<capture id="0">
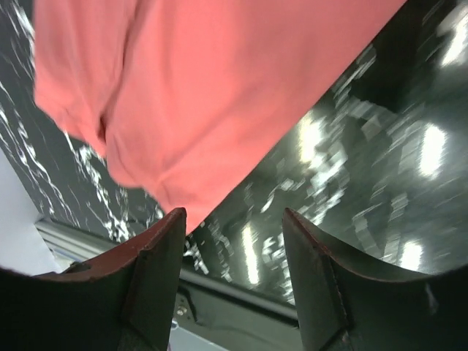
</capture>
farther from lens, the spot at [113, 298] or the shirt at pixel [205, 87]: the shirt at pixel [205, 87]
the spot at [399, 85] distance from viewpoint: 15.8 cm
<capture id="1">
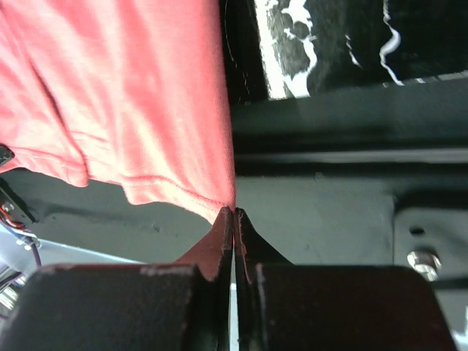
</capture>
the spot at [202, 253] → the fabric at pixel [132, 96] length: 11.4 cm
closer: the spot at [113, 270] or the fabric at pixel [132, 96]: the spot at [113, 270]
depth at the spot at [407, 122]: 11.8 cm
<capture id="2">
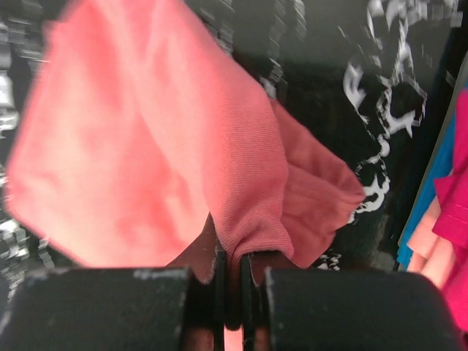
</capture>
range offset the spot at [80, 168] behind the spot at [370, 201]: 3.2 cm
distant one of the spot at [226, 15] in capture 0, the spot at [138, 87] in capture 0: the spot at [138, 87] in capture 0
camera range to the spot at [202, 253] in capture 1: 8.8 cm
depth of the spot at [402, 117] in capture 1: 11.7 cm
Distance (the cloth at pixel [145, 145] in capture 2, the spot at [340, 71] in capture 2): 14.4 cm
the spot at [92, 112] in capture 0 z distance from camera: 29.2 cm
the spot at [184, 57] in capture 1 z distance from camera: 13.3 cm
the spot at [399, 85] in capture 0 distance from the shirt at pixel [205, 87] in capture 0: 12.8 cm
